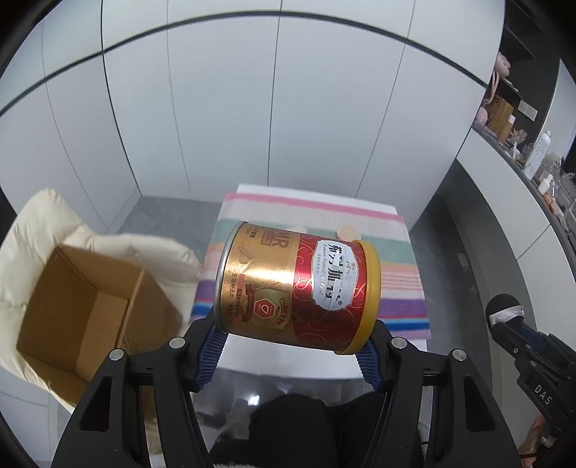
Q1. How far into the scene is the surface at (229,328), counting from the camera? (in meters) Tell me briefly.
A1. The distance from the camera to the surface at (229,328) is 0.082 meters.

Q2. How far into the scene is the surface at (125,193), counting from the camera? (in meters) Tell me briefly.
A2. The distance from the camera to the surface at (125,193) is 1.093 meters.

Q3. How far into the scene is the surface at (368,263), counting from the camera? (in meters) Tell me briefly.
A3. The distance from the camera to the surface at (368,263) is 0.081 meters.

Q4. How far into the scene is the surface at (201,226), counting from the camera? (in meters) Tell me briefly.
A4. The distance from the camera to the surface at (201,226) is 1.153 meters.

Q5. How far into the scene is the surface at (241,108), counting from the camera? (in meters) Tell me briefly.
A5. The distance from the camera to the surface at (241,108) is 0.797 meters.

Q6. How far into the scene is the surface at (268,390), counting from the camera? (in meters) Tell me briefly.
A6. The distance from the camera to the surface at (268,390) is 0.687 meters.

